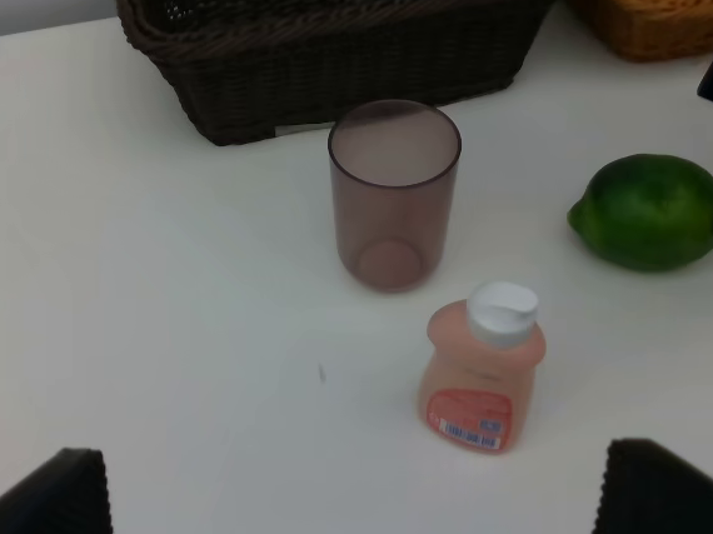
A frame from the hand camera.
Prompt: The length of the cup at x=394, y=191 is what?
1: 24 millimetres
2: 52 millimetres
3: 11 millimetres
4: 113 millimetres
Response: 4

Prompt: Tell me if the cup at x=394, y=191 would slide into a 100 millimetres opening without touching the sides.
1: Yes
2: No
Response: 1

Prompt: how far is it the lime at x=652, y=211 to the tan basket at x=664, y=10
1: 130 millimetres
2: 191 millimetres
Response: 2

Prompt: Is the lime at x=652, y=211 nearer to the camera than the pink bottle at x=483, y=365, or the other way round?
1: the pink bottle
2: the lime
Response: 1

